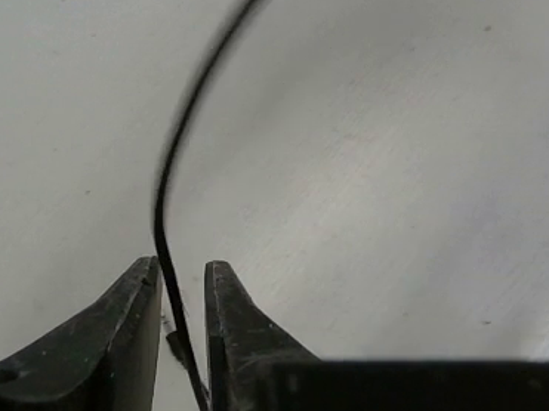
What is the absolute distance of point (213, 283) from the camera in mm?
123

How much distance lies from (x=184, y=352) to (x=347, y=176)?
12.9 centimetres

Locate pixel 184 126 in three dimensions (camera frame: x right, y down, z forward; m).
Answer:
(-0.053, -0.046, 0.334)

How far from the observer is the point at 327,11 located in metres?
0.348

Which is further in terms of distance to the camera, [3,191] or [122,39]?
[122,39]

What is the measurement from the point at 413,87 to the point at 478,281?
0.363ft

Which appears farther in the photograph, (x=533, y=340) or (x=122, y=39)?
(x=122, y=39)

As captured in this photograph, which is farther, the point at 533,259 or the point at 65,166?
the point at 65,166

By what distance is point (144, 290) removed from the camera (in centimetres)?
11.6

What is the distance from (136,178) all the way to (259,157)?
0.233 ft

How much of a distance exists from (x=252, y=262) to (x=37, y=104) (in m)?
0.164

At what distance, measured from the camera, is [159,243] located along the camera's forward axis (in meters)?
0.318

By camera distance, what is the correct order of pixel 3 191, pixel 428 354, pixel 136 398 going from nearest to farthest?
pixel 136 398, pixel 428 354, pixel 3 191

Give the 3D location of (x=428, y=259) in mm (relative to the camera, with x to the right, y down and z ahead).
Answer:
(78, 28, 312)

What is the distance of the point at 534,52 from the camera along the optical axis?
0.337 m

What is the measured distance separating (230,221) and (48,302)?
11.2 centimetres

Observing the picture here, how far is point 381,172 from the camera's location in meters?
0.324

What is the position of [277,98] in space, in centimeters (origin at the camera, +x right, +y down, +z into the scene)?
(0.1, -6.1, 33.6)

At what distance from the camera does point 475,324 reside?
0.995 ft

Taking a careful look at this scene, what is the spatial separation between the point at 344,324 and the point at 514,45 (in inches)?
7.15

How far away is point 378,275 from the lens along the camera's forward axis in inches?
12.22

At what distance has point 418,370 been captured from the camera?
3.7 centimetres

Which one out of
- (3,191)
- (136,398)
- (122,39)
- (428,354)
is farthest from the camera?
(122,39)
